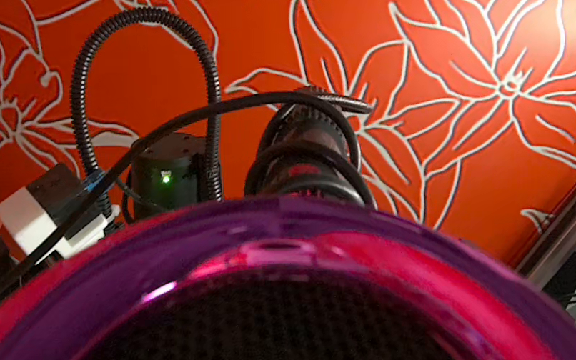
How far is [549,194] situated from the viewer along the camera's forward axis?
0.801 meters

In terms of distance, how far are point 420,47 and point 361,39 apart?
9.1cm

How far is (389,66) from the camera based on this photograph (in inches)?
28.67

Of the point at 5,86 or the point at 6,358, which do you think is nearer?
the point at 6,358

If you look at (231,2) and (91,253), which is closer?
(91,253)

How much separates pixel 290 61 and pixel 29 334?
0.686 m

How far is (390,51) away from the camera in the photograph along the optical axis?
0.722 metres

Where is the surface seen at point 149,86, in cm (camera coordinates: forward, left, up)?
(73.2, 21.6, 13.9)

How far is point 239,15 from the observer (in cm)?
70.0

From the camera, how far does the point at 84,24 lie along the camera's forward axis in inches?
27.55

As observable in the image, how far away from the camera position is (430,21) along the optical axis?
708 millimetres

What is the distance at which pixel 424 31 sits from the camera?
0.712m

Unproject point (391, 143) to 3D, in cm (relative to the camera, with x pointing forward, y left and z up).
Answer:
(76.8, -16.3, 5.8)

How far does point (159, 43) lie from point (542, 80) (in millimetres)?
590

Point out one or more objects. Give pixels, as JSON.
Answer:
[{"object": "ribbed black hose", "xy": [149, 13]}, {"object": "green light", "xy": [166, 178]}]

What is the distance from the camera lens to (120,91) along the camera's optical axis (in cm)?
73.3

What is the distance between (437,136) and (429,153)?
1.08 inches
